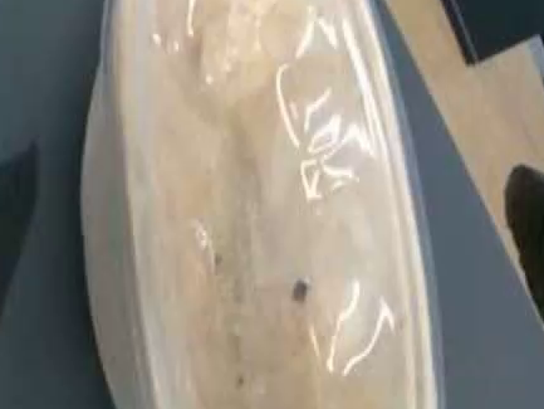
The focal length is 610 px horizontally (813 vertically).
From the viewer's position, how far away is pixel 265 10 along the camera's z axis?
0.223 metres

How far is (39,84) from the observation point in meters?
0.206

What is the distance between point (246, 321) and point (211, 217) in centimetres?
3.2

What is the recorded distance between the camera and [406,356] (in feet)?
0.772

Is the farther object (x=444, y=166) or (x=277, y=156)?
(x=444, y=166)

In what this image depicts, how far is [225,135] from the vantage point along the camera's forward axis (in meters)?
0.226

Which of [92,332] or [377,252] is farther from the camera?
[377,252]

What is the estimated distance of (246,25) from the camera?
0.222 m

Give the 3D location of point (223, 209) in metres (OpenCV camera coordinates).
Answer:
(-0.019, 0.001, 0.228)

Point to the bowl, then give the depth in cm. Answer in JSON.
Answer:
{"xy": [263, 209], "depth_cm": 23.4}

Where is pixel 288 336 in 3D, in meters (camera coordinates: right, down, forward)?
(0.005, 0.037, 0.233)

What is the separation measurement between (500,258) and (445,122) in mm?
94

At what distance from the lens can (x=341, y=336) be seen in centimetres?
23.6

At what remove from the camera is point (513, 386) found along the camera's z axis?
1.519ft

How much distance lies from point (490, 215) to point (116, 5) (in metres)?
0.409

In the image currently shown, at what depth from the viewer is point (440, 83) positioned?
475 mm

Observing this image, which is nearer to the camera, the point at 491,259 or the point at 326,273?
the point at 326,273

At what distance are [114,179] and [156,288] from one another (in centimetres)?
2.2
